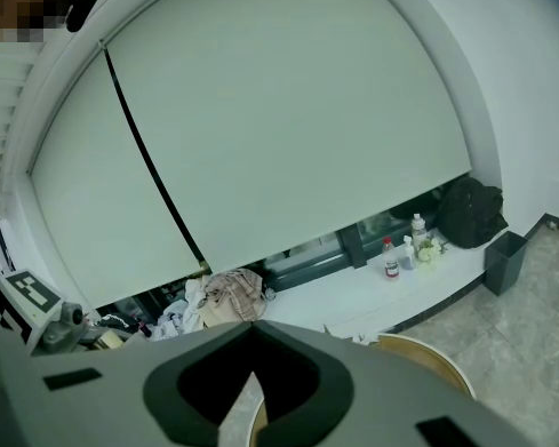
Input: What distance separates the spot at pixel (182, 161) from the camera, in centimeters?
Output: 79.4 centimeters or so.
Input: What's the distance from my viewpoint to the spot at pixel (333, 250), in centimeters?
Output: The camera is 118.6 centimeters from the spot at pixel (333, 250).
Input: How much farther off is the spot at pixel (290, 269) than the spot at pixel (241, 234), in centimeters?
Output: That's about 29.5 centimeters.
